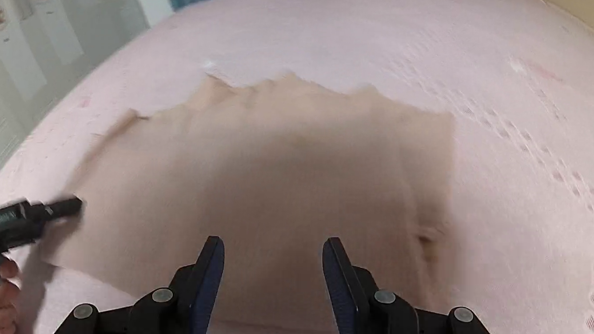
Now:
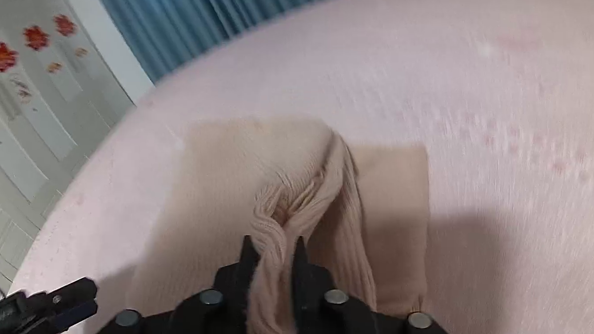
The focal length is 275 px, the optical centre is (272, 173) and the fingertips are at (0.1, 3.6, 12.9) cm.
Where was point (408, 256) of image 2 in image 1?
[427, 192]
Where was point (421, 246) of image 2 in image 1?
[444, 189]
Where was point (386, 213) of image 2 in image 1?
[412, 159]
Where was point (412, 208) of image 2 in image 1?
[435, 158]
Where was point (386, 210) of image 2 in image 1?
[412, 157]
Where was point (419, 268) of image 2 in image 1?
[436, 203]
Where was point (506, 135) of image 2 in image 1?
[520, 136]
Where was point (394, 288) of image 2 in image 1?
[414, 215]
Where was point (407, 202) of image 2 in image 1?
[431, 153]
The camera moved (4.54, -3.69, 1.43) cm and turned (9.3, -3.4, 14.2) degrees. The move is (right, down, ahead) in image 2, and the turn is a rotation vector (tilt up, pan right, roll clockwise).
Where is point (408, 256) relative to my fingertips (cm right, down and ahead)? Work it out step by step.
In image 1: (427, 192)
Lens distortion: too large to triangulate
Depth ≈ 14.2 cm
Right of the camera ≈ 8.0 cm
Down from the camera ≈ 4.8 cm
Offset = (right, down, depth) - fingertips = (8.0, 4.8, 14.2) - (0.1, 3.6, 12.9) = (7.9, 1.2, 1.3) cm
Between the fingers? no
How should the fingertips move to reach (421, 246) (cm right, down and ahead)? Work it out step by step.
In image 1: (444, 189)
Lens distortion: too large to triangulate
Depth ≈ 14.4 cm
Right of the camera ≈ 9.0 cm
Down from the camera ≈ 4.4 cm
Offset = (right, down, depth) - fingertips = (9.0, 4.4, 14.4) - (0.1, 3.6, 12.9) = (8.9, 0.8, 1.5) cm
Between the fingers? no
